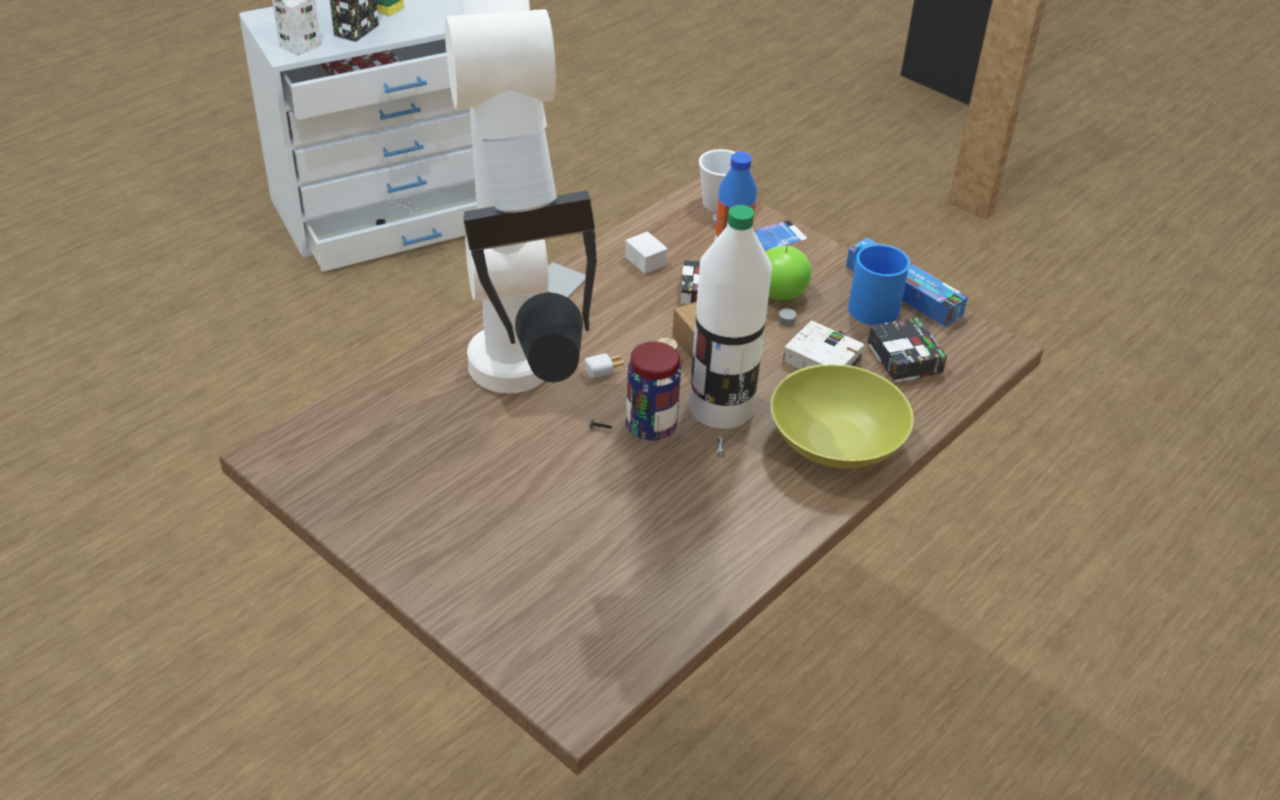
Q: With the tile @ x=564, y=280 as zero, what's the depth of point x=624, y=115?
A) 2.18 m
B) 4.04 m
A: A)
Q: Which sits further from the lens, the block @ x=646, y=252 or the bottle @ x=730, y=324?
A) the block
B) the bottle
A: A)
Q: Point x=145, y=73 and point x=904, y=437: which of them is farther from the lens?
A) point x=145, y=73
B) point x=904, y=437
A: A)
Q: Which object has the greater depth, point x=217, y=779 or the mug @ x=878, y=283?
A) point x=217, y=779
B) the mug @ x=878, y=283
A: A)
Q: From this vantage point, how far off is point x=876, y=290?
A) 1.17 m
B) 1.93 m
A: B)
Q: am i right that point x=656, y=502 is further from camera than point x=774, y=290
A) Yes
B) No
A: B)
